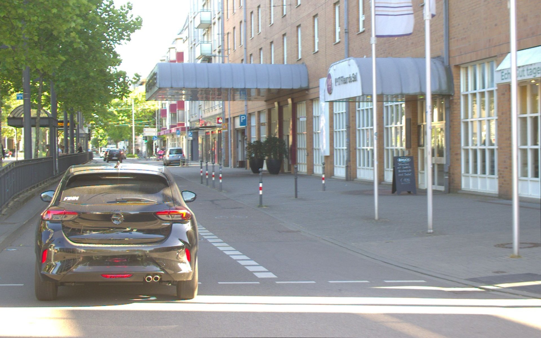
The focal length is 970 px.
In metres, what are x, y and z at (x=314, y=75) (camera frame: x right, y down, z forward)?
(2.27, -4.45, 47.74)

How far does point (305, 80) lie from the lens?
47615 mm

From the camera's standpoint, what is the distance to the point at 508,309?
32.6ft

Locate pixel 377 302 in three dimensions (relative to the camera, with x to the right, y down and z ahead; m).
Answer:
(1.15, 1.44, 10.21)

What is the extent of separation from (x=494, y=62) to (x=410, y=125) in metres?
7.92

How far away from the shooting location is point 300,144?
169 feet

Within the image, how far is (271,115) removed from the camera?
62.8m

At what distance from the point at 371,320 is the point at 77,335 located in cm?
271

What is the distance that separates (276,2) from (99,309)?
5066 centimetres

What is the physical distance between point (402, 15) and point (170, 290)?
13.0m

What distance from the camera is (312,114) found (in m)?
50.3

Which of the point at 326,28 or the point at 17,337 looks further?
the point at 326,28

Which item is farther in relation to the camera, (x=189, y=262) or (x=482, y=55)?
(x=482, y=55)

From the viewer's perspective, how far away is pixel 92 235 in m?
9.28

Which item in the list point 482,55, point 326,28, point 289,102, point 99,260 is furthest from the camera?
point 289,102

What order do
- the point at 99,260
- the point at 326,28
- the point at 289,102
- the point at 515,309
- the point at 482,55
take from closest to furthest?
the point at 99,260, the point at 515,309, the point at 482,55, the point at 326,28, the point at 289,102

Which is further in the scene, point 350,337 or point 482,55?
point 482,55

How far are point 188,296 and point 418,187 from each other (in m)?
20.0

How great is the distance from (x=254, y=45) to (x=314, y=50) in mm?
18910

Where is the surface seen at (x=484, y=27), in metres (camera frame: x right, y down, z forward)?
(5.99, -3.80, 26.78)

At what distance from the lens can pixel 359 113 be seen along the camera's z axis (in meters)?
40.1

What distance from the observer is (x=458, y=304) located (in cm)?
1019

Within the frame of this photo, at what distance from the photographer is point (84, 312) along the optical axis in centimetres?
932
